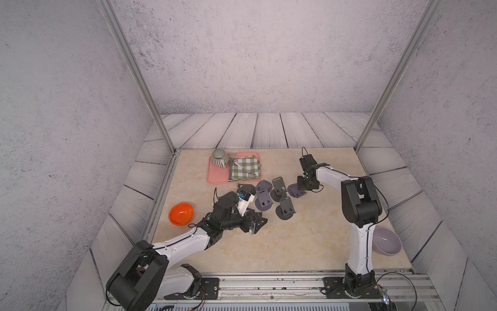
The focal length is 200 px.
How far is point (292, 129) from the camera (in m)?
1.165
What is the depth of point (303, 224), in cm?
92.1
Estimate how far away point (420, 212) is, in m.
0.807
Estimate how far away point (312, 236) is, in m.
0.881
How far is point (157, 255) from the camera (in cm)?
45.7
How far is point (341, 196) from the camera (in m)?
0.606
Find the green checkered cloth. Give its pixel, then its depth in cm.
(251, 164), 114.4 cm
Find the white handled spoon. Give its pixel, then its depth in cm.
(253, 175), 107.8 cm
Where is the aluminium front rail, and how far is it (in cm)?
(413, 291), 74.2 cm
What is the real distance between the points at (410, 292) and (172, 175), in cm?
120.9
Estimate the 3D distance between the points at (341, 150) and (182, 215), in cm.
100.3
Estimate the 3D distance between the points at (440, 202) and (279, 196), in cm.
63.1
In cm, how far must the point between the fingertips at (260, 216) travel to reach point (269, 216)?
14.1
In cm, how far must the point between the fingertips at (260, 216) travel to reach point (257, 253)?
16.4
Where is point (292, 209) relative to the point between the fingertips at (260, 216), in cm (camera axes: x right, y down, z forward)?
15.1, -0.7, 9.7
